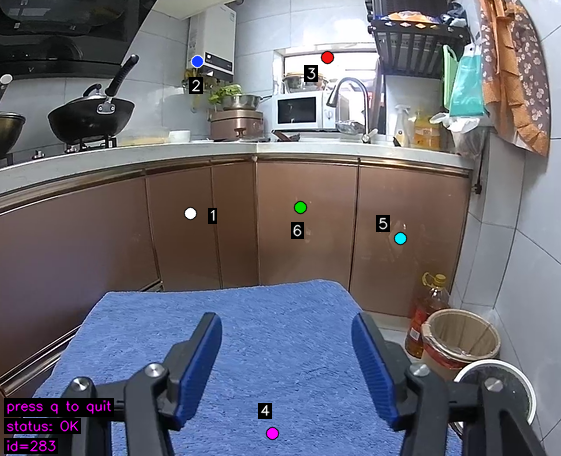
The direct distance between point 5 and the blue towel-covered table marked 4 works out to 910 mm.
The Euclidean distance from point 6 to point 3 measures 1159 mm.
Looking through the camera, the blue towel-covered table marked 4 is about 253 mm away.
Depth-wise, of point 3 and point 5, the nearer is point 5.
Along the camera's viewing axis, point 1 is 828 mm out.
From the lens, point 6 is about 1136 mm away.
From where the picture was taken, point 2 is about 1294 mm away.
